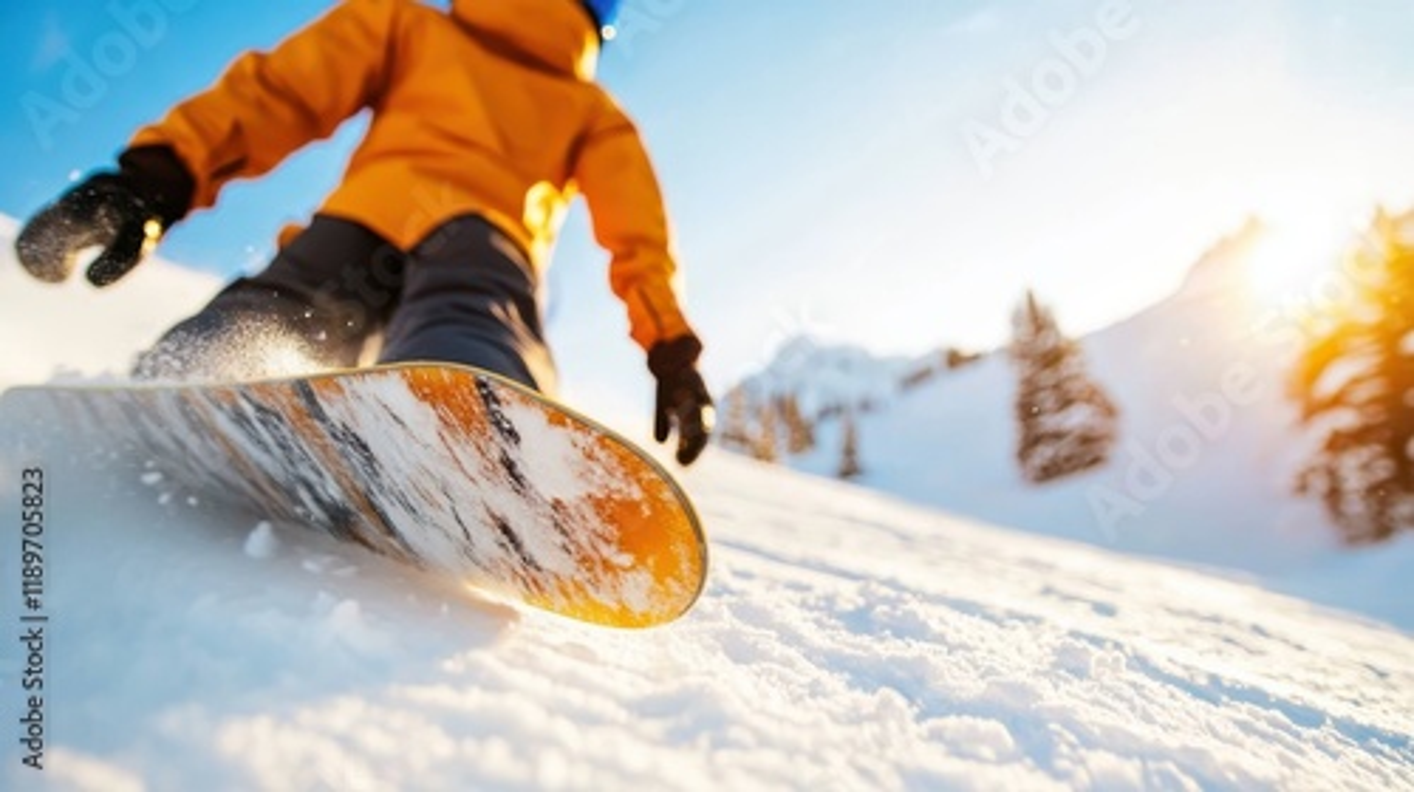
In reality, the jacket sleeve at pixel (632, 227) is 0.15 m wide.
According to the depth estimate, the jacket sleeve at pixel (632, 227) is 1.68 m from the camera.
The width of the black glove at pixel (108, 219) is 0.15 m.
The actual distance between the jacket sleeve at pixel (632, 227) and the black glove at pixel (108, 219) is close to 0.86 m.
